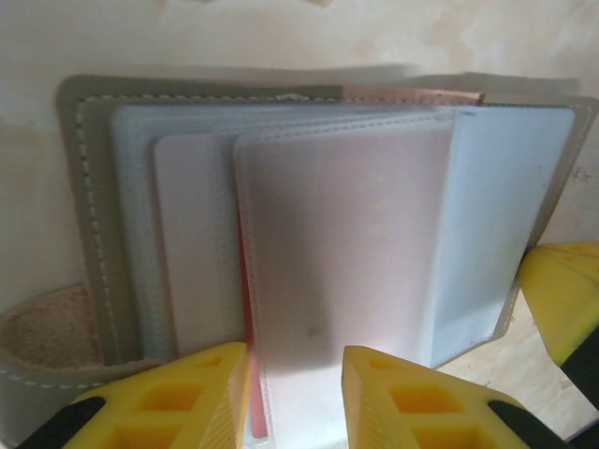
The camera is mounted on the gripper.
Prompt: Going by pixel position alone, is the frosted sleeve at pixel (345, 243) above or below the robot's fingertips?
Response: Above.

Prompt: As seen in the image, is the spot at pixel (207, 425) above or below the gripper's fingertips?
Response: Below.

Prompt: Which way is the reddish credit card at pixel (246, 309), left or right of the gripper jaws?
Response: Left.

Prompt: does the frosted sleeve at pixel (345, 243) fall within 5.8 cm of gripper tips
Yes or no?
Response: Yes.

